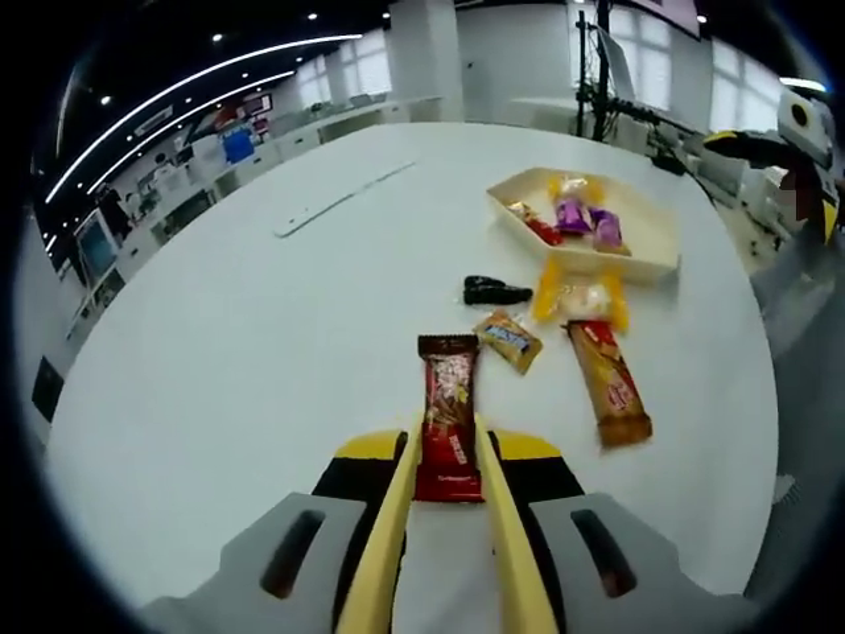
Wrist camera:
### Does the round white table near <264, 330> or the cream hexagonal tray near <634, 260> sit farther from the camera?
round white table

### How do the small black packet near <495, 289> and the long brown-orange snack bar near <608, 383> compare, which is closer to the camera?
long brown-orange snack bar

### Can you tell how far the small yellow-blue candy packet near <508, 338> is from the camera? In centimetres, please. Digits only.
16.9

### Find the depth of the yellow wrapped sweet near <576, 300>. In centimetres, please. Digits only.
17.3

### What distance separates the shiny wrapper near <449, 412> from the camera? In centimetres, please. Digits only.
13.9

